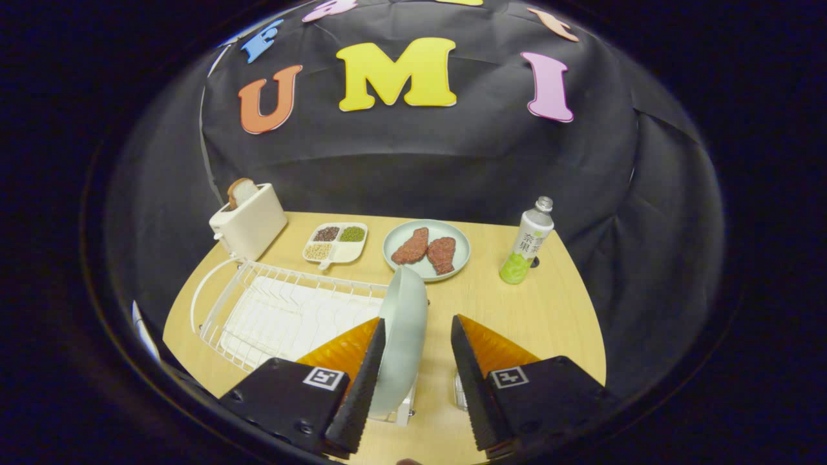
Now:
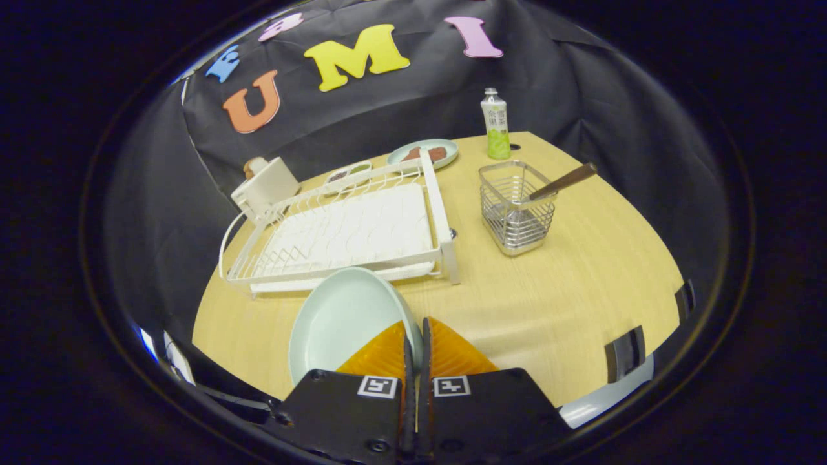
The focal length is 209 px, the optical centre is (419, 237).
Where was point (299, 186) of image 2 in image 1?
[285, 222]
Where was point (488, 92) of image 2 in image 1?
[540, 205]
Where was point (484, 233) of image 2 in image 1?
[445, 388]
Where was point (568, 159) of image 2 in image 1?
[580, 285]
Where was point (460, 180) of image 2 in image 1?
[454, 302]
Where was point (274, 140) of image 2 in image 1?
[276, 152]
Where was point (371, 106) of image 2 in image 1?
[391, 148]
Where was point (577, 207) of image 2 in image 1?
hidden
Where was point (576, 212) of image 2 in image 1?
hidden
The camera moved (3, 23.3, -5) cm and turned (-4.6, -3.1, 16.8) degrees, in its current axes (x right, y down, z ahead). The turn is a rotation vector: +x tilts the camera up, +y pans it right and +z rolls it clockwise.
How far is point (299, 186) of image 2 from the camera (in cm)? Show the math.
Same point in image 1: (285, 222)
Lens distortion: too large to triangulate
Depth by eye ≈ 64.6 cm
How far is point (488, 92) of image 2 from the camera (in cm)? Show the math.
Same point in image 1: (540, 205)
Lens distortion: too large to triangulate
Depth by eye ≈ 32.9 cm
